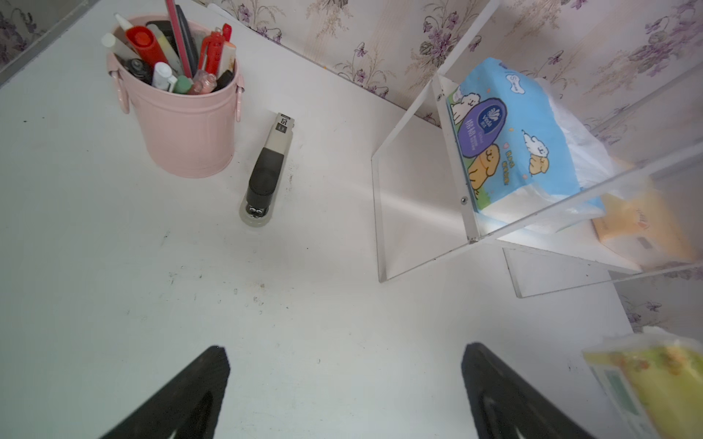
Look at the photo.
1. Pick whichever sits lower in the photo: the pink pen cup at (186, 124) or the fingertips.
the fingertips
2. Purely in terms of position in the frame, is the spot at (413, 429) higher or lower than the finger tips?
lower
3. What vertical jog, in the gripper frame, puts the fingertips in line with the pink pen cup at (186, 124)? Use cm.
5.7 cm up
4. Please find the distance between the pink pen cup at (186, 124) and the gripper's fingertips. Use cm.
23.2 cm
